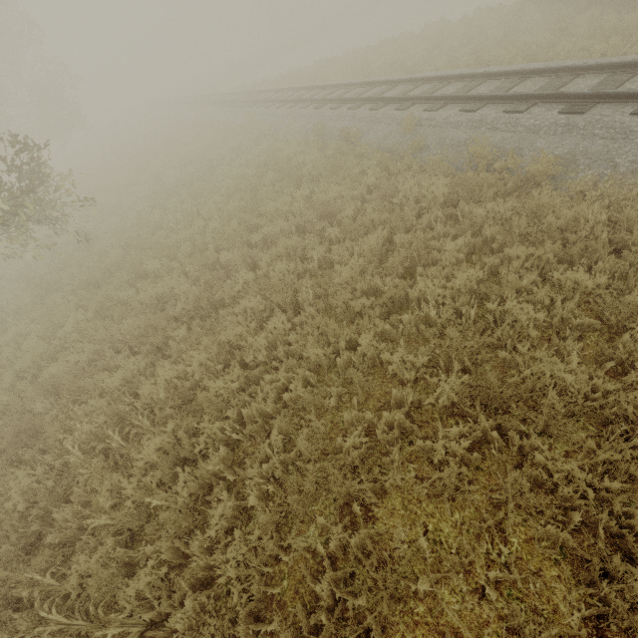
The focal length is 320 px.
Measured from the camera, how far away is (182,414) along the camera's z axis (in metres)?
4.79

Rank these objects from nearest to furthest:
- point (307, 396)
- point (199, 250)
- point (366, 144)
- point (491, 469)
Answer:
point (491, 469) < point (307, 396) < point (199, 250) < point (366, 144)

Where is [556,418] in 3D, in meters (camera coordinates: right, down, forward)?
(2.36, 0.98, 3.16)

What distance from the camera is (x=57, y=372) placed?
653 cm

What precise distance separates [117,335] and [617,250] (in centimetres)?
885

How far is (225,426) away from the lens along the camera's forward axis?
4.39 meters

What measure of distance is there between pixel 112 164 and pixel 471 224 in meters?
25.3

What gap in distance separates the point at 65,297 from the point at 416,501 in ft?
36.0

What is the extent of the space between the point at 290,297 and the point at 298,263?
1036mm

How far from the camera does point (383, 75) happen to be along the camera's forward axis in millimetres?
15406

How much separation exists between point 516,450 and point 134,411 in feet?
17.7

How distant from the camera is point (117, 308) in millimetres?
7094

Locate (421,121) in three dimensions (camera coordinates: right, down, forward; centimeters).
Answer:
(287, -555, 895)

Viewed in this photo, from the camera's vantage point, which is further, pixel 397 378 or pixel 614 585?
pixel 397 378

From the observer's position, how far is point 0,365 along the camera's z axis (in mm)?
7500

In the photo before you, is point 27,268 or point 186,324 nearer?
point 186,324

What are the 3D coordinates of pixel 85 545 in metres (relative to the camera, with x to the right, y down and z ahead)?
(-2.86, 2.77, 3.90)

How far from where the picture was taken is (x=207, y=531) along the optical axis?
135 inches

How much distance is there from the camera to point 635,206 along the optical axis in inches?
193

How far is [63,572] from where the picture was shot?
12.3ft

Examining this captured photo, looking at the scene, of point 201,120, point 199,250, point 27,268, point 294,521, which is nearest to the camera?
point 294,521

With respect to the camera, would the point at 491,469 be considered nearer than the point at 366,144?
Yes
